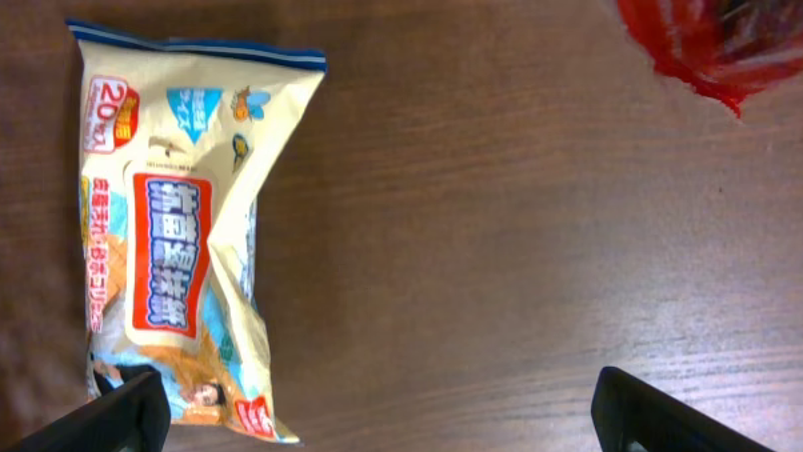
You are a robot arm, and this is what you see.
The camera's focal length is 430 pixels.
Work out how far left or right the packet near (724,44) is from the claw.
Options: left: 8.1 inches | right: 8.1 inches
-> right: 8.1 inches
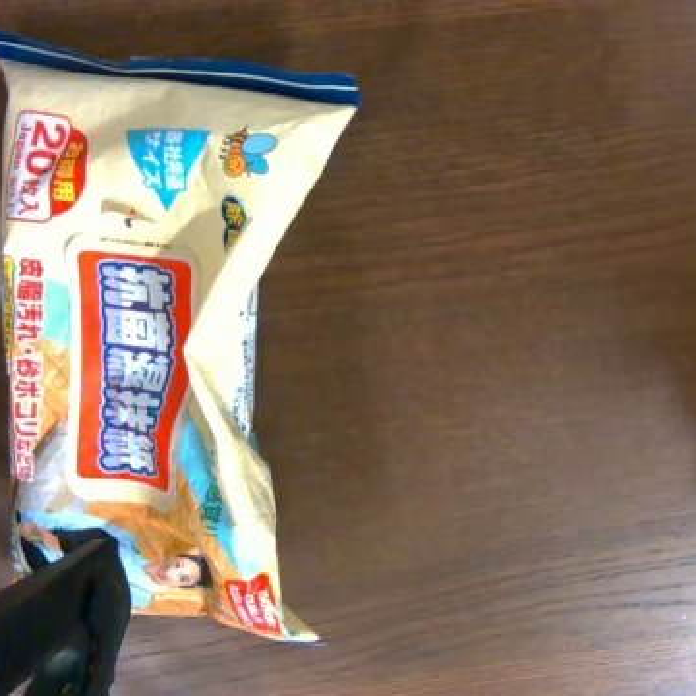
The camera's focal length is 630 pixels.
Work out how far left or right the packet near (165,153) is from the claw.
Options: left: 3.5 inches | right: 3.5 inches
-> left: 3.5 inches
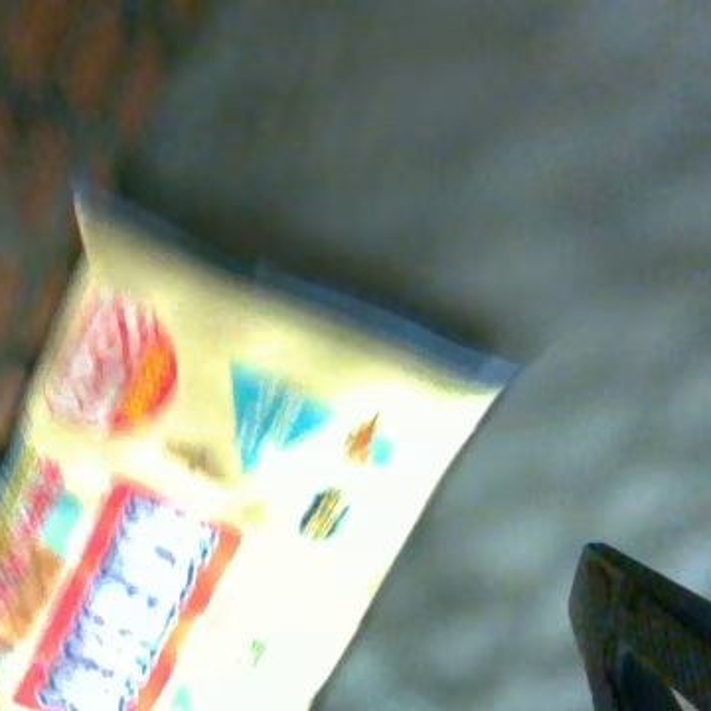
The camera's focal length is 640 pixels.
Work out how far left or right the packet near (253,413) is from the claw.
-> left: 0.2 inches
